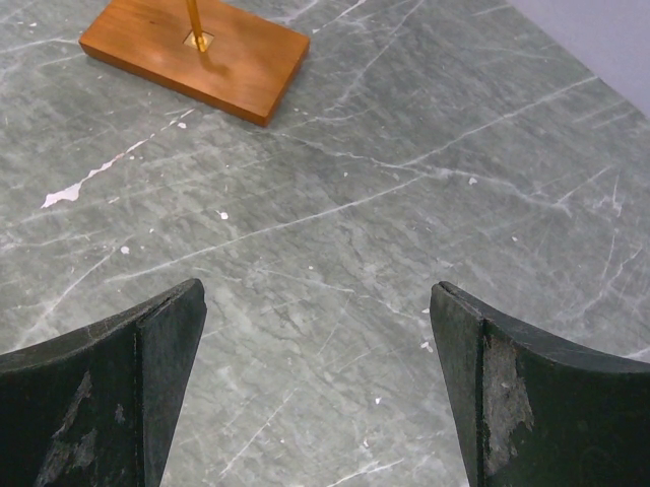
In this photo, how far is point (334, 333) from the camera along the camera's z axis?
36.6 centimetres

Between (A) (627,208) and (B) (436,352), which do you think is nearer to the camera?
(B) (436,352)

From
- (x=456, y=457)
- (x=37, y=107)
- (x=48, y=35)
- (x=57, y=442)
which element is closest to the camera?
(x=57, y=442)

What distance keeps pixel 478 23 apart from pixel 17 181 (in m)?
0.56

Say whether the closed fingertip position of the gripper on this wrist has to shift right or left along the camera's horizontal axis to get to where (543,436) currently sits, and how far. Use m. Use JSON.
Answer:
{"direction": "right", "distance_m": 0.043}

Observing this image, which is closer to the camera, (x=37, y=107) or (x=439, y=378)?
(x=439, y=378)

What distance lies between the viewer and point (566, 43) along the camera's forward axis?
51.9cm

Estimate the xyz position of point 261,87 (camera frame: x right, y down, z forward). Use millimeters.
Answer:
(-75, -161, 419)

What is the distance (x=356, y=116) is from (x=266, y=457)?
0.35m

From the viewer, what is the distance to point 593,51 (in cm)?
50.3

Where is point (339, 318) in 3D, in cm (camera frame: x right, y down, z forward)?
(0.7, 7.2, 37.1)

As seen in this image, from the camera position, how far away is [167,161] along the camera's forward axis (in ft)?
1.31

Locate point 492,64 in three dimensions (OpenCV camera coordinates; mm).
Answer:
(200, -221, 497)

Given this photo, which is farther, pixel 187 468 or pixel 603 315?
pixel 603 315

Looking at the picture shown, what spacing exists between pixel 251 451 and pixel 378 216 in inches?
9.57

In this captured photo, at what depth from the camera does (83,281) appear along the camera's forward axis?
35.2cm

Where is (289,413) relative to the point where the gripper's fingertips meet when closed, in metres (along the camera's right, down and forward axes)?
(-0.033, 0.131, 0.190)

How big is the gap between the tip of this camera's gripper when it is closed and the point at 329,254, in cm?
24.0

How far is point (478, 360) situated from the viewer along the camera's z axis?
10.3 cm

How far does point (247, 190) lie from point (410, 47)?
0.906 ft

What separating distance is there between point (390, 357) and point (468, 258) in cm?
13.1

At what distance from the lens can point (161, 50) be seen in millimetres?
419

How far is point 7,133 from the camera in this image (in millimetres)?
387

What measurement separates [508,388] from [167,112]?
1.399 ft

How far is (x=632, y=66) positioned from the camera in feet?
1.58

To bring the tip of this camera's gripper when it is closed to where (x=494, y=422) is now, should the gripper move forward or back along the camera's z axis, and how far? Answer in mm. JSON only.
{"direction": "back", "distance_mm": 55}

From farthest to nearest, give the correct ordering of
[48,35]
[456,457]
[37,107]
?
[48,35] > [37,107] > [456,457]
